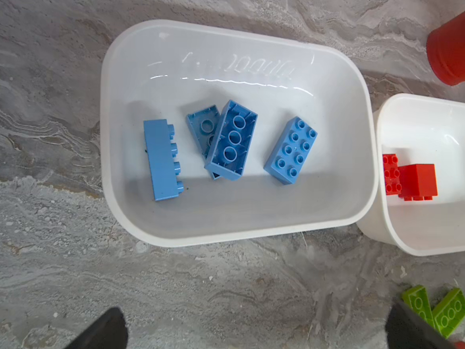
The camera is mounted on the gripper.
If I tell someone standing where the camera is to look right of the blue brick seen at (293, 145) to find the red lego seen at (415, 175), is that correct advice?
Yes
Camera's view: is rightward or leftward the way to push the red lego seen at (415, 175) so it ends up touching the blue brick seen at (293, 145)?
Leftward
